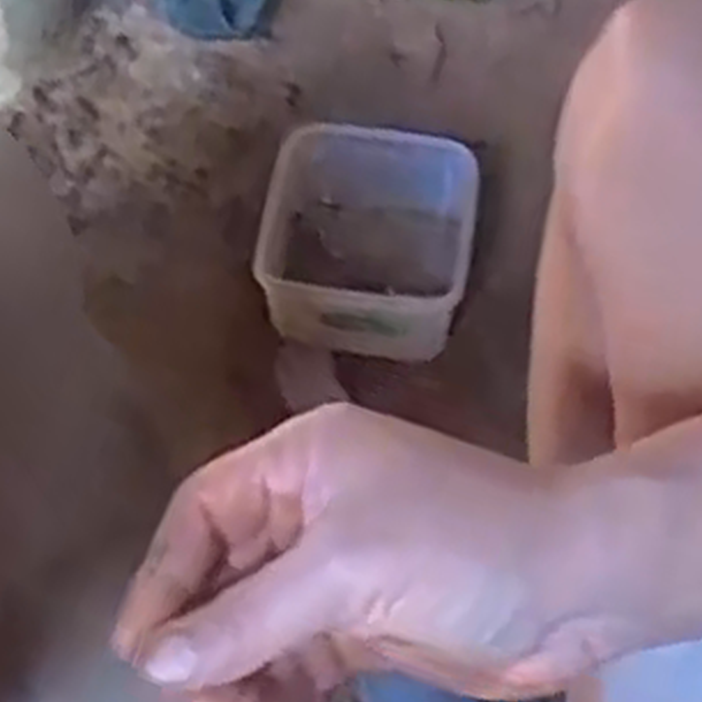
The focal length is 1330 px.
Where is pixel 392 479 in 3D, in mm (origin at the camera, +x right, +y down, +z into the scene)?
(12, 35, 373)

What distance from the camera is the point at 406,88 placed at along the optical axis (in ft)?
3.335

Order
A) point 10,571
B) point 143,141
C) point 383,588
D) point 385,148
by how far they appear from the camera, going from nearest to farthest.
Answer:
point 383,588 < point 10,571 < point 385,148 < point 143,141

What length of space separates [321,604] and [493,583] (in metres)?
0.046

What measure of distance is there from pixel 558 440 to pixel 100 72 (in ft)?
1.732

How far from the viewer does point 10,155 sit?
925 mm

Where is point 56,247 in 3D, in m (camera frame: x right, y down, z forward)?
(-0.204, -0.072, 0.921)

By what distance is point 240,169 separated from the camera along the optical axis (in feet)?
3.084

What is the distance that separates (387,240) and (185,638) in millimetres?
577

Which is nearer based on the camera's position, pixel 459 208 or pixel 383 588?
pixel 383 588

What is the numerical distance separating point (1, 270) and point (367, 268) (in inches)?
10.00

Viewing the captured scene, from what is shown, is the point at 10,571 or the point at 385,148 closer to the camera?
the point at 10,571

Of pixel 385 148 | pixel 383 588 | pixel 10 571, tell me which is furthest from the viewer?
pixel 385 148

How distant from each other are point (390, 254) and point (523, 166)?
13.2cm

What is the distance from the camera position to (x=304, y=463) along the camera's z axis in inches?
15.63

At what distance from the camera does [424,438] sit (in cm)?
38.5

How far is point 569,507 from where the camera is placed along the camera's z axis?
37.0 centimetres

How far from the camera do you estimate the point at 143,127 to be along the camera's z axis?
95.2 centimetres

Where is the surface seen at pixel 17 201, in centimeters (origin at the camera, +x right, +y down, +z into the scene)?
(-23.1, -10.4, 92.2)

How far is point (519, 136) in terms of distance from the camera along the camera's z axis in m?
0.991

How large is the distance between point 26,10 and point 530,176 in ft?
1.253

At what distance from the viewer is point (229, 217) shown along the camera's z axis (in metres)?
0.933
